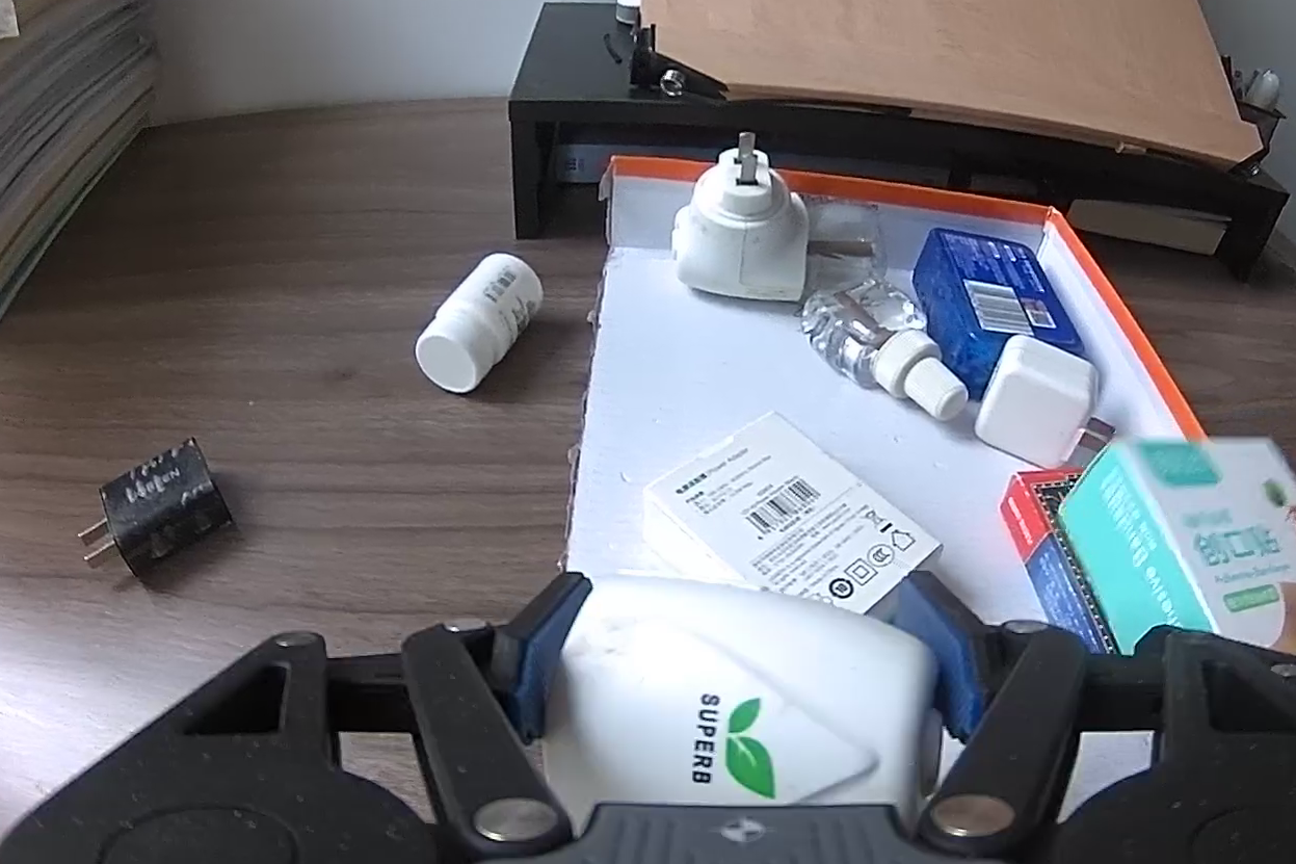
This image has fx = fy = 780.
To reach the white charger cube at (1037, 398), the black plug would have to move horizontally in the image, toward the right.
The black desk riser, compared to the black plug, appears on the right side in the image.
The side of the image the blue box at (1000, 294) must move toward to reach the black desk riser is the left.
